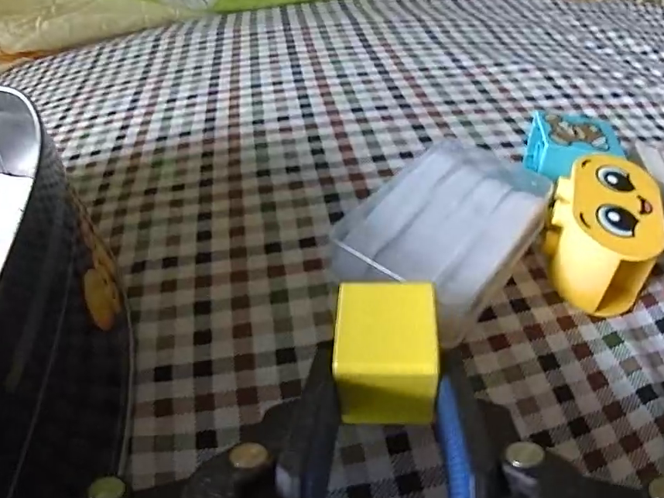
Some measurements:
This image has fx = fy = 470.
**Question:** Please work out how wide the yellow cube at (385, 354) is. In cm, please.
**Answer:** 2.4 centimetres.

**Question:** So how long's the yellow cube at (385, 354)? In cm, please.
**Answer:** 3.6 centimetres.

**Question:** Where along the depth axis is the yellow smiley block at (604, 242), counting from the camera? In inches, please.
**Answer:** 5.6 inches.

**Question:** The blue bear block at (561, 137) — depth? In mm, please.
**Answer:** 188 millimetres.

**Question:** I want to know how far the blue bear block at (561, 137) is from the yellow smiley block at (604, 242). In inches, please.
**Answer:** 2.5 inches.

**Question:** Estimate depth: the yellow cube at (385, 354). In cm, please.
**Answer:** 10.7 centimetres.

